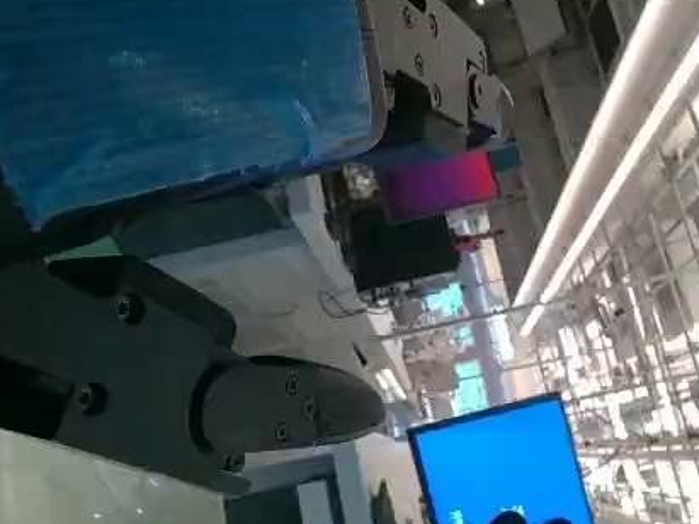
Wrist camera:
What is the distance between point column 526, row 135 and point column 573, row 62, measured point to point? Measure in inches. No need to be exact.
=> ~25 in
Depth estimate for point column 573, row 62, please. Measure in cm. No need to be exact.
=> ~497 cm
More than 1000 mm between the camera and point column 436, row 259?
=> yes
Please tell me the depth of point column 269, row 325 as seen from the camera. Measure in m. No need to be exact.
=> ~2.62 m
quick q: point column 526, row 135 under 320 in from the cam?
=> yes
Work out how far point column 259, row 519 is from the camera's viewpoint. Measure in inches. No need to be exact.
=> ~58 in
